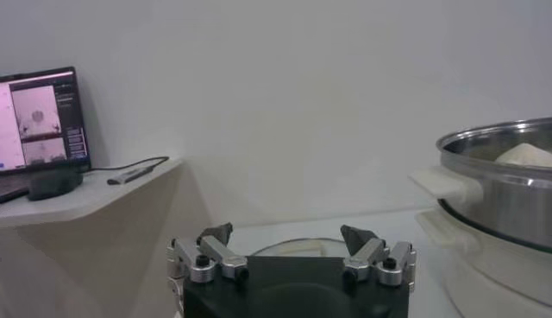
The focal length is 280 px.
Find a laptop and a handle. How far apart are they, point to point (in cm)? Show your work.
Laptop: at (43, 135), depth ≈ 69.6 cm
Handle: at (451, 187), depth ≈ 29.0 cm
Gap in the image plane ≈ 76.5 cm
Depth gap = 69.6 - 29.0 = 40.6 cm
Straight-line distance = √(gap in the image plane² + depth gap²) = √(76.5² + 40.6²) = 86.6 cm
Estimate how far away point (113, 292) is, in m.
0.825
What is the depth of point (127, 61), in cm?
68.0
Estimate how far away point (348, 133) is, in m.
0.667
